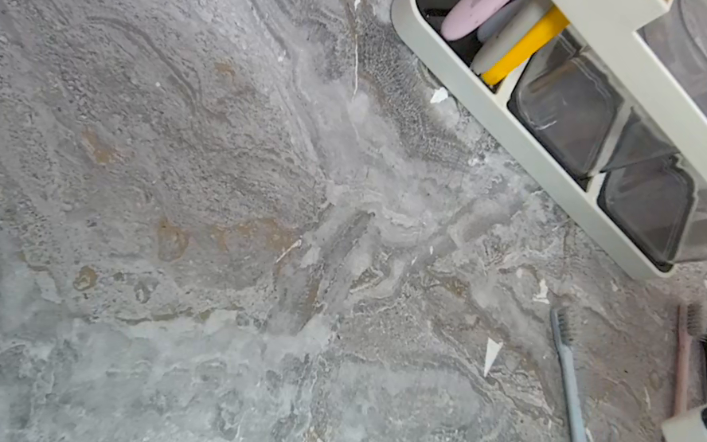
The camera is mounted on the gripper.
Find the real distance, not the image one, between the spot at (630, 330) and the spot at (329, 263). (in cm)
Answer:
Approx. 20.3 centimeters
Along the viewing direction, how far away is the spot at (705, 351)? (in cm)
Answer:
Approx. 35.0 centimeters
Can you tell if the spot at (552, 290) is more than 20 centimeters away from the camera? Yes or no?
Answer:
Yes
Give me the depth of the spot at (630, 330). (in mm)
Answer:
Approx. 323 millimeters
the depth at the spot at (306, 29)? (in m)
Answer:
Approx. 0.258 meters
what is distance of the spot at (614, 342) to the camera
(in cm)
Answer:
Approx. 31.6 centimeters
